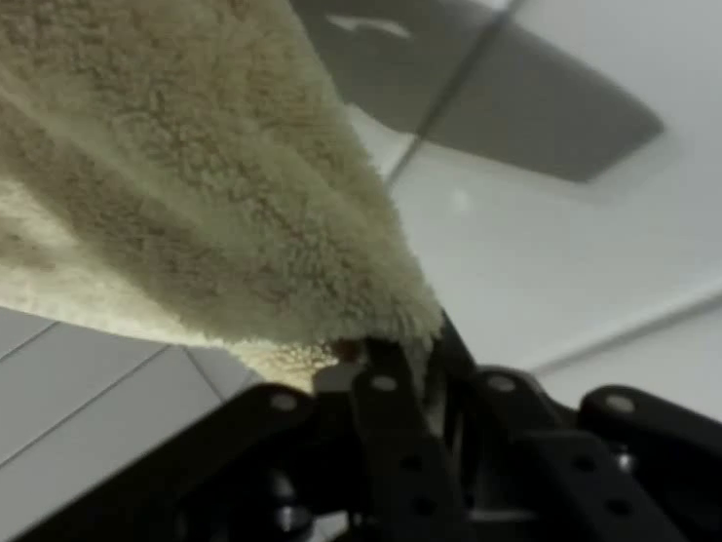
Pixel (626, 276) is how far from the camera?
0.190 metres.
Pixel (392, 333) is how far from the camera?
0.149 metres.
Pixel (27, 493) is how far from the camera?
0.555 metres.
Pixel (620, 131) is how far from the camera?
0.163 metres.
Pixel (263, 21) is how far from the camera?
0.149 metres.
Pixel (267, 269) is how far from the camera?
0.150 metres.
